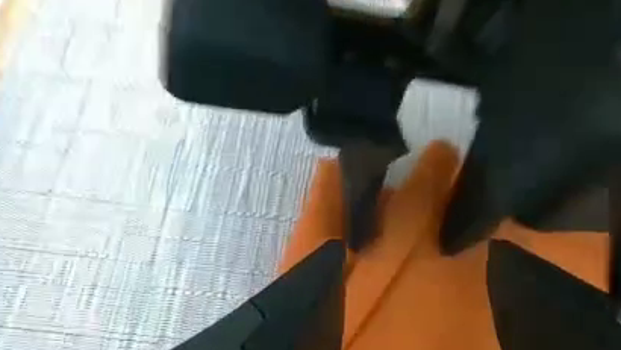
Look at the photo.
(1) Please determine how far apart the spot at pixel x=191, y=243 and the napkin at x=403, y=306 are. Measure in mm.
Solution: 95 millimetres
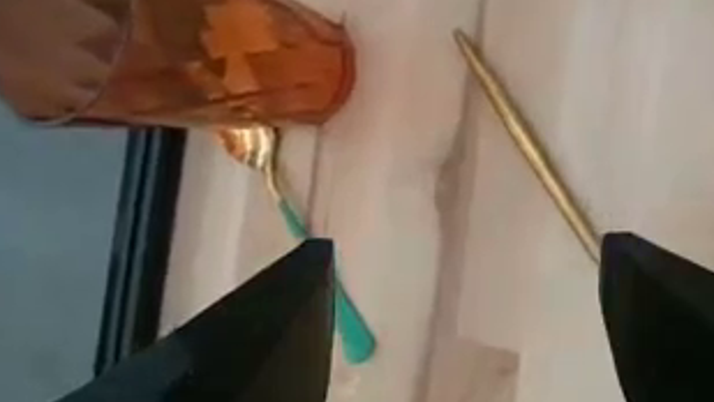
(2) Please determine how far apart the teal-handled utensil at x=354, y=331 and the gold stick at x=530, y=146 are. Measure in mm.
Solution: 134 millimetres
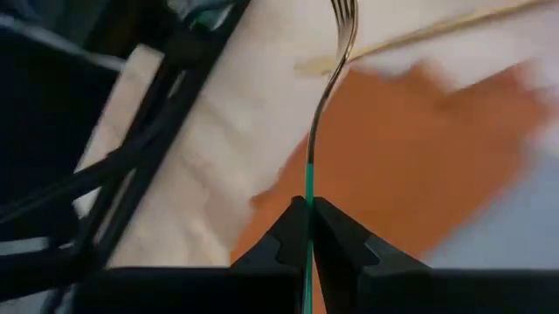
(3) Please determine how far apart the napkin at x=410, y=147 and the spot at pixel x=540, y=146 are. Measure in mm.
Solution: 79 millimetres
